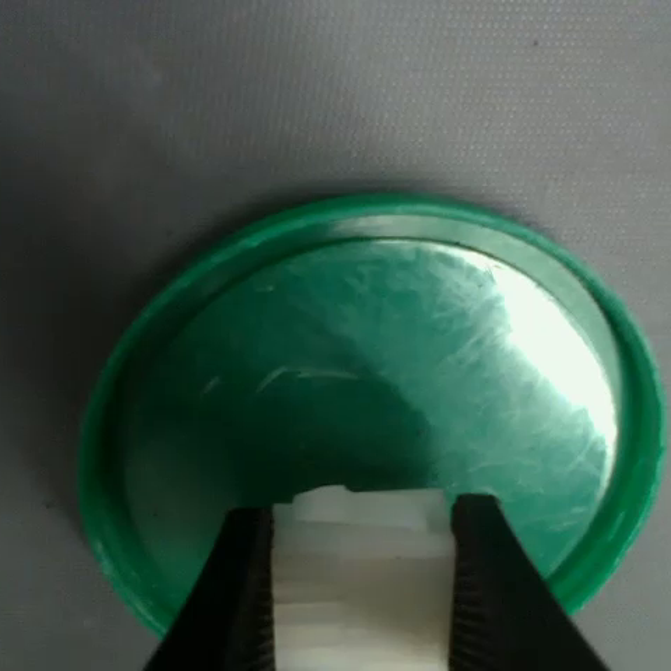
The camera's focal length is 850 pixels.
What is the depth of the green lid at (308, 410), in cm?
12.1
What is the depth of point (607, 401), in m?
0.127
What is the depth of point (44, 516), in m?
0.127
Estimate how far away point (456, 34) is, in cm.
10.2
